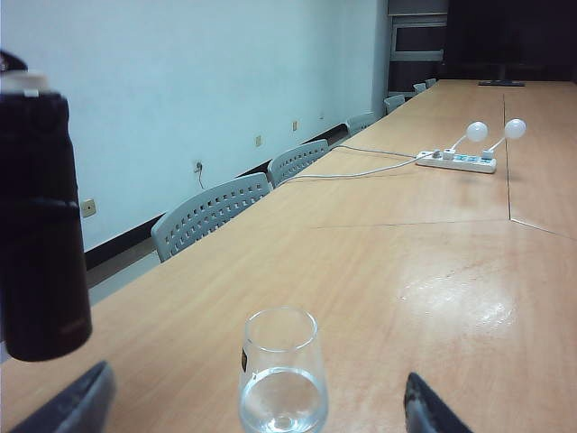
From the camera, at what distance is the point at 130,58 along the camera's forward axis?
2514 mm

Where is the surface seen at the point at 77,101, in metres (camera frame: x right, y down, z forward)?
(-1.181, -0.623, 2.257)

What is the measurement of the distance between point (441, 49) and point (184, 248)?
563.5cm

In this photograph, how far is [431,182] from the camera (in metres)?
1.401

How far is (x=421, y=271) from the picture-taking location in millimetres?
854

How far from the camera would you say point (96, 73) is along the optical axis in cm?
232.5

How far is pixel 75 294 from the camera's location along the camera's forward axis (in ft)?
1.096

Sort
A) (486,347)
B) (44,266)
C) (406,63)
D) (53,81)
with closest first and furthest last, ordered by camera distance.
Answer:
1. (44,266)
2. (486,347)
3. (53,81)
4. (406,63)

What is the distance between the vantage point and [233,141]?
361.8 cm

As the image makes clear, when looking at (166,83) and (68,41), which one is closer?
(68,41)

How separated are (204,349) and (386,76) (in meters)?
6.142

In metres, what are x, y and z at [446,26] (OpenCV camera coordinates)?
(1.986, -2.448, 5.351)

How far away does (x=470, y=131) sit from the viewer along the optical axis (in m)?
1.409

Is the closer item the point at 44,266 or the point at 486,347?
the point at 44,266

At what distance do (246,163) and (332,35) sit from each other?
2.342m

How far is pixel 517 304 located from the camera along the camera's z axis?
74.0 cm

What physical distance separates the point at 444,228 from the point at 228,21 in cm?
287.6
